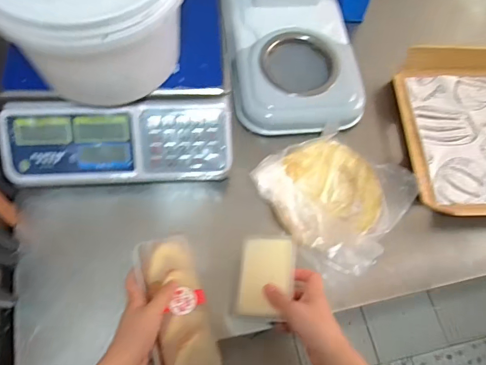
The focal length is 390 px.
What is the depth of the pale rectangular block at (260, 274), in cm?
52.5
